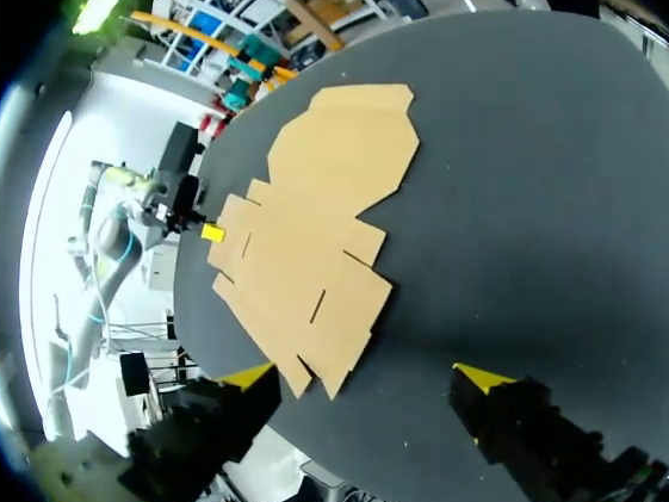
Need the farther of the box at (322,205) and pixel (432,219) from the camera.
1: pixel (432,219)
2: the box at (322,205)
2
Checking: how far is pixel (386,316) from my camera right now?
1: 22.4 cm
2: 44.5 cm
1
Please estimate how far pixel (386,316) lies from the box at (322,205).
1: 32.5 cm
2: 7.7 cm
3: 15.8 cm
3
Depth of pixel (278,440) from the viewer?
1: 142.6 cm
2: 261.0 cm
1
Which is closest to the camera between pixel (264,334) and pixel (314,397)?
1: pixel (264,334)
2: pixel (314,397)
2
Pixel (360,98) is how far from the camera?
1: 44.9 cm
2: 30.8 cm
2
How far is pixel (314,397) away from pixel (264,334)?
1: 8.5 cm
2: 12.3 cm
2
